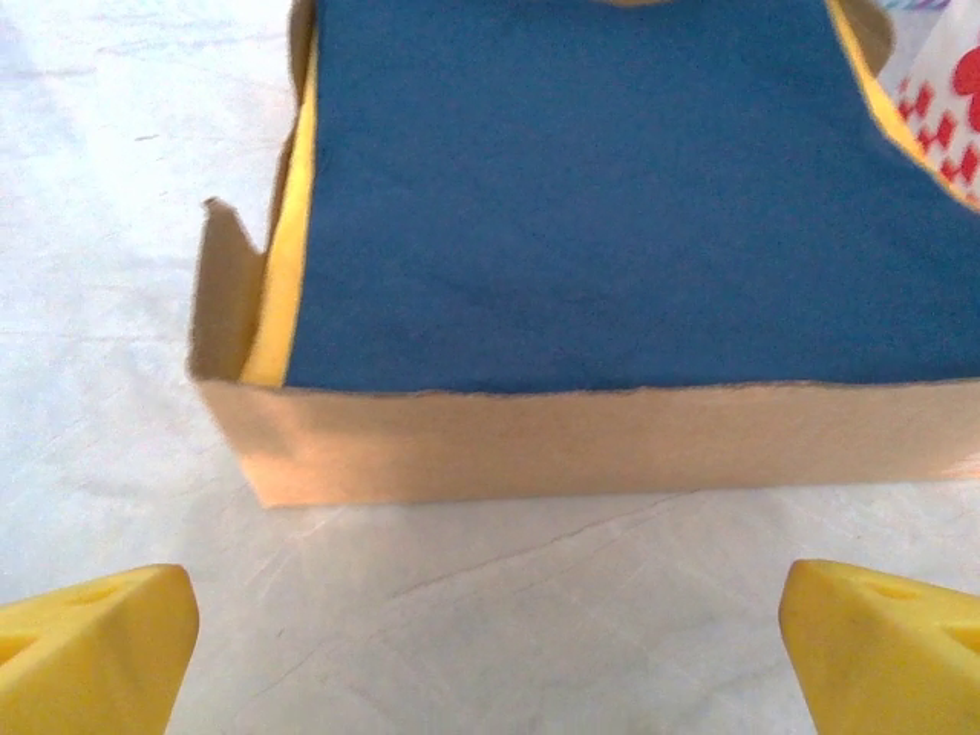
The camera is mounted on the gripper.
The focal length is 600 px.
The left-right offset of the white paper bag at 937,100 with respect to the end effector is 19 cm to the right.
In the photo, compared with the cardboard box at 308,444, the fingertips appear lower.
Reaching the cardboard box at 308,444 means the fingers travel 4 cm to the left, 0 cm up and 4 cm forward.
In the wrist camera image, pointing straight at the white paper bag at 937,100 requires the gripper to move up.
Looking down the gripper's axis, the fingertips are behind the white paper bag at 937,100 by 20 cm.
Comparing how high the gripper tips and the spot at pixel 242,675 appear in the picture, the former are higher.
